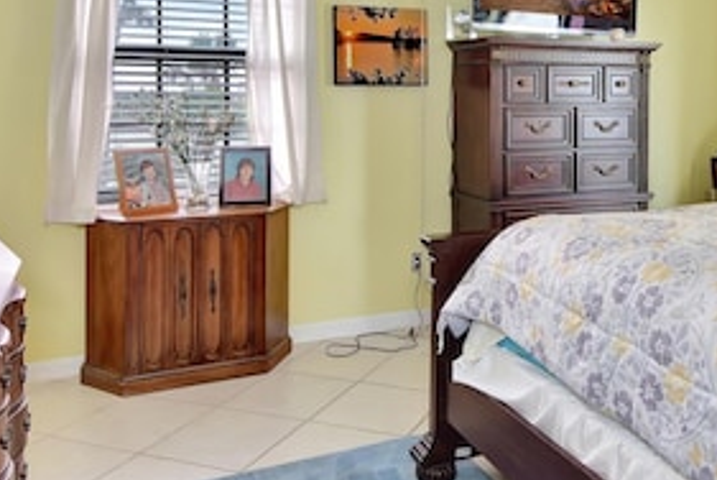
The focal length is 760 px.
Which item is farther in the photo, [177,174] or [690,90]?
[690,90]

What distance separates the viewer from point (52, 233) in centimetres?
353

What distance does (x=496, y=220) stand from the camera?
3.66 m

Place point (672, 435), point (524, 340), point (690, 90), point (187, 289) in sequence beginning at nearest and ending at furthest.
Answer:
1. point (672, 435)
2. point (524, 340)
3. point (187, 289)
4. point (690, 90)

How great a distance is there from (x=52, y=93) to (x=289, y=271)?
1349mm

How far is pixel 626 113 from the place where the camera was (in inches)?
151

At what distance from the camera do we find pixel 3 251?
2150 millimetres

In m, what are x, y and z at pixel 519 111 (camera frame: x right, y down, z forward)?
(0.79, -0.64, 3.62)

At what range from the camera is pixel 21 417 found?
2.14 meters

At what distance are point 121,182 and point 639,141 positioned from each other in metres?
2.56

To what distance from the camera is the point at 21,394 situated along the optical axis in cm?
212

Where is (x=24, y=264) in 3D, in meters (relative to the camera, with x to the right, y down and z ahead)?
(-1.43, 0.09, 3.51)

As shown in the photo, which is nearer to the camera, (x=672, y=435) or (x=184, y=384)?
(x=672, y=435)

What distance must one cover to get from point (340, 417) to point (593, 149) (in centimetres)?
188

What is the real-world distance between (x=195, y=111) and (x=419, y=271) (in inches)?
56.2

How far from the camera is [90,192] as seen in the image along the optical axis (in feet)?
11.3

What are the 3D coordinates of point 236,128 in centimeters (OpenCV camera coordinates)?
(-58, -55, 377)

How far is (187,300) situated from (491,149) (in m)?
1.54

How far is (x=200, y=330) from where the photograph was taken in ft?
11.3

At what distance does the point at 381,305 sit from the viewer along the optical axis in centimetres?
409

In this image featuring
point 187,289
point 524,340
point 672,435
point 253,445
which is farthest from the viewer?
point 187,289

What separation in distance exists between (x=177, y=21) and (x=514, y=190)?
1797mm

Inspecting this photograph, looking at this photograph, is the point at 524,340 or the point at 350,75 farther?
the point at 350,75
